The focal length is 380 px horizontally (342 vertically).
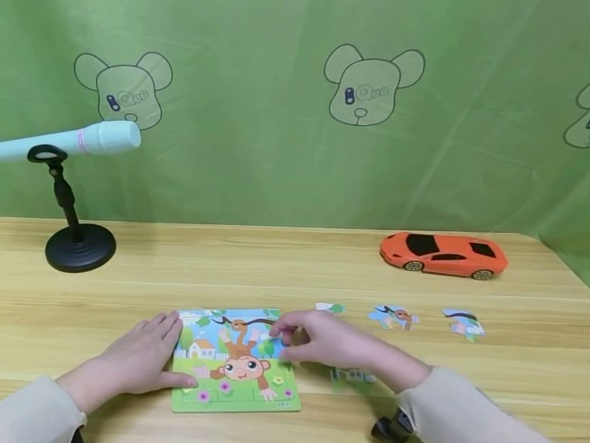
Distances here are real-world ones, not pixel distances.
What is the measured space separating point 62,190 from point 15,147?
0.089 m

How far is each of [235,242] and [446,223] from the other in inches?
15.15

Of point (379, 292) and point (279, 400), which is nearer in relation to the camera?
point (279, 400)

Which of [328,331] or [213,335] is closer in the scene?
[328,331]

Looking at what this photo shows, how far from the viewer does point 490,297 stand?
2.140 ft

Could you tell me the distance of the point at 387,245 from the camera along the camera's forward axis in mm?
674

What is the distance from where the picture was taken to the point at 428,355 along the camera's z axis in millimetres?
545

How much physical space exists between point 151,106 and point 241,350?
37.9 centimetres

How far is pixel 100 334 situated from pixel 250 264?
0.251 metres

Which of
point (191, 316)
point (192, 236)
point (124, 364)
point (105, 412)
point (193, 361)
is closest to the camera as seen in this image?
point (124, 364)

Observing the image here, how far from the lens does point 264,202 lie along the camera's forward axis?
26.36 inches

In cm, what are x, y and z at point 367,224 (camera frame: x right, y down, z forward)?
(12.6, 0.5, 74.7)

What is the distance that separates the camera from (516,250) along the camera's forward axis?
2.422 feet

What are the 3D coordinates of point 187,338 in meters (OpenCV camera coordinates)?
(-0.140, 0.173, 0.482)

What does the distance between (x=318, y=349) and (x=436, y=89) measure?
0.400 m

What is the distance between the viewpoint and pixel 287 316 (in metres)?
0.481

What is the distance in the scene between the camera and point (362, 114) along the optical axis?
56.3 cm

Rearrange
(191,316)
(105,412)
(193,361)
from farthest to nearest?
(191,316) > (193,361) > (105,412)

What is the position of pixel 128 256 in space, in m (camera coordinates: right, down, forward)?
(-0.267, 0.064, 0.573)

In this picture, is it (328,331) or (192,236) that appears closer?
(328,331)

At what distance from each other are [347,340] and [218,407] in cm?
17.1

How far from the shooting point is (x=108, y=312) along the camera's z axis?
48.3 cm

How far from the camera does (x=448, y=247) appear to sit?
0.664m
